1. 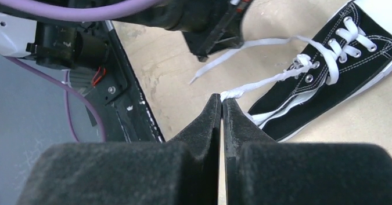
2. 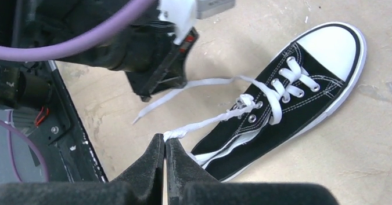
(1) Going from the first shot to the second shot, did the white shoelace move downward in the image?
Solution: yes
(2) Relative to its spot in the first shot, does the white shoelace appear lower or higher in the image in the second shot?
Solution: lower
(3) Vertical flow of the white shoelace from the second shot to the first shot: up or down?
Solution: up
